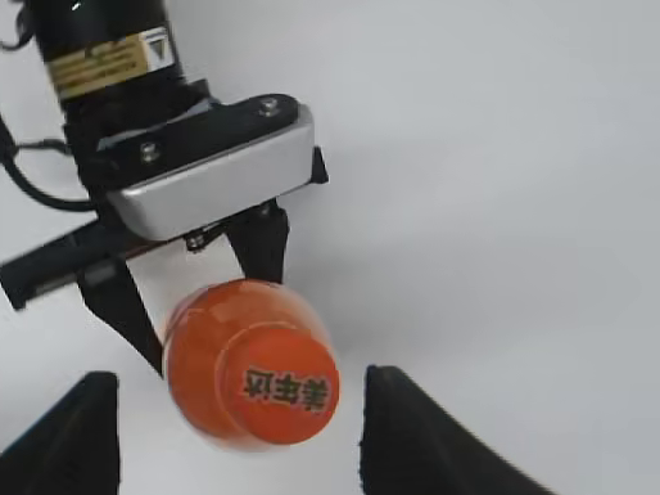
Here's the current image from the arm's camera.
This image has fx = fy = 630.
How far to the left or right of where the gripper is pointing is the bottle? Use cm. Positive means right.
Answer: 0.2
How far off is the label at (104, 64) from the hand's fingertips? Use cm.
Answer: 18.1
Along the approach axis only, how far from the fingertips to the bottle? Use cm.
Answer: 3.5
